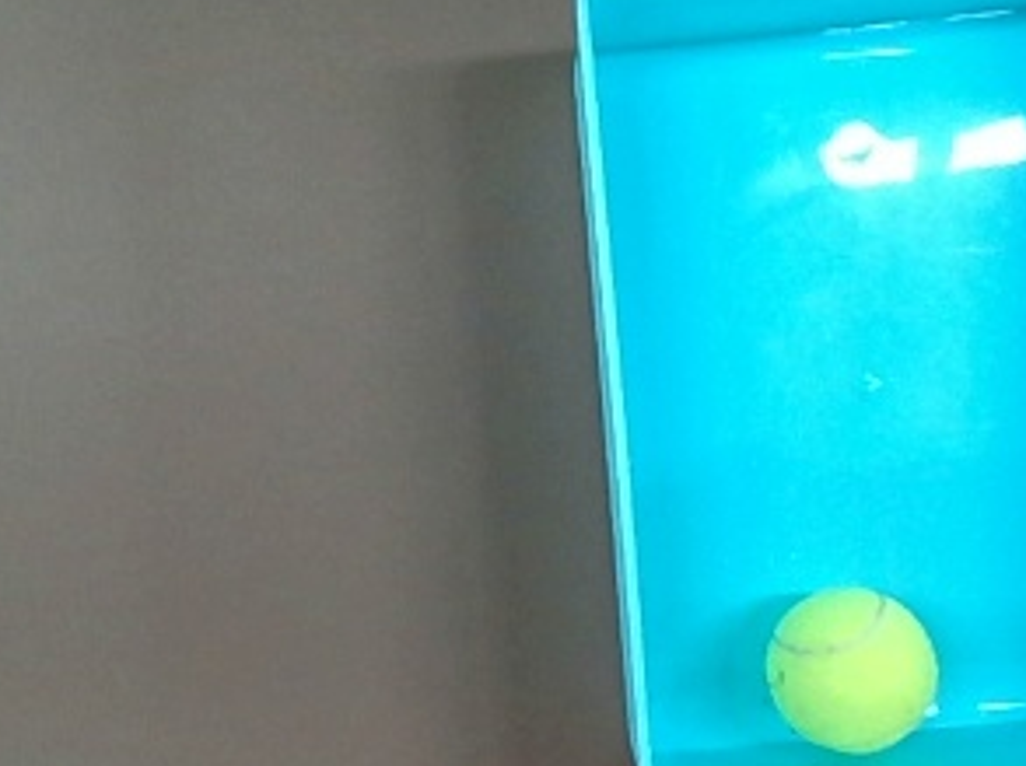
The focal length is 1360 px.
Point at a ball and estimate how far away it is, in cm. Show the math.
Location: (849, 666)
Opposite edges: (765, 669), (936, 669)
Apparent span = 936 - 765 = 171 px
Actual span: about 6.8 cm
Depth = focal length * actual span / apparent span = 1360 * 6.8 / 171 = 54.1 cm
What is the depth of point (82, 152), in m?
0.569
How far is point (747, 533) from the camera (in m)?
0.582
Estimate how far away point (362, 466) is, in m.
0.580
